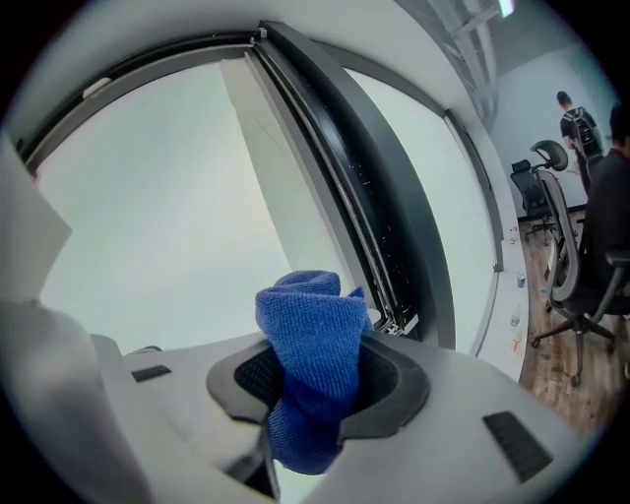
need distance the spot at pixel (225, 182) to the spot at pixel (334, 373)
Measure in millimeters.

269 millimeters

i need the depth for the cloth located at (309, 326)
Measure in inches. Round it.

3 inches

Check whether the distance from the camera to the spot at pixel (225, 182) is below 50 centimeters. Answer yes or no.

yes

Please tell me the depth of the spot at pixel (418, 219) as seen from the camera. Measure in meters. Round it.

0.18 meters

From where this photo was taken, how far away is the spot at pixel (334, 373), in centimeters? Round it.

6 centimeters

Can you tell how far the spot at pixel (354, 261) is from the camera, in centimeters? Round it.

23 centimeters

